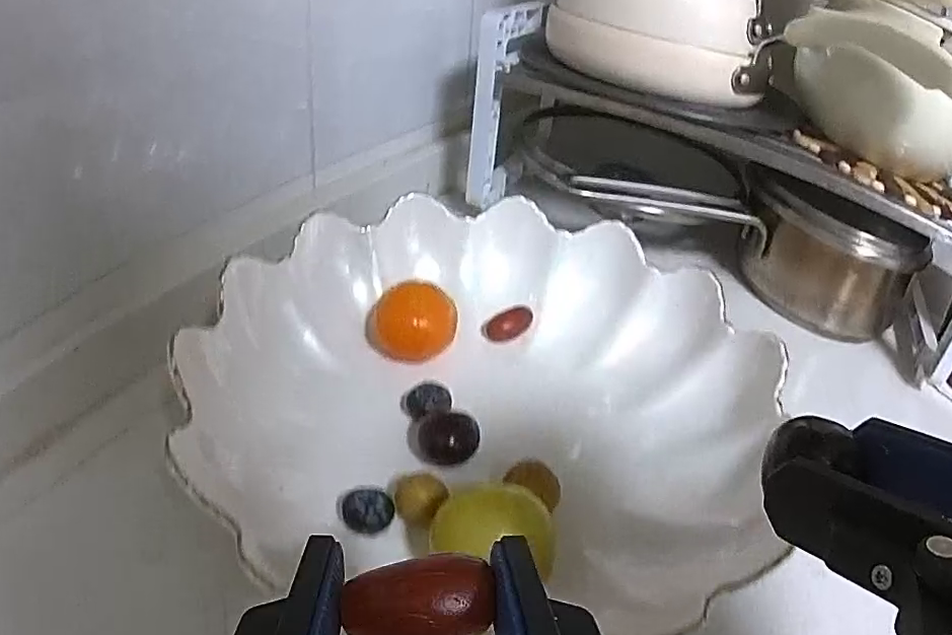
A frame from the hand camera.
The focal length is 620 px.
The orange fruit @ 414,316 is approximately 1.8 inches in width.
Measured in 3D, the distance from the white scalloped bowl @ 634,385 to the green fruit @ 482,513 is 6.0 inches.
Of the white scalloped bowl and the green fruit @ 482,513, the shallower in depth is the green fruit.
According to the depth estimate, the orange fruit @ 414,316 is 12.7 inches from the camera.
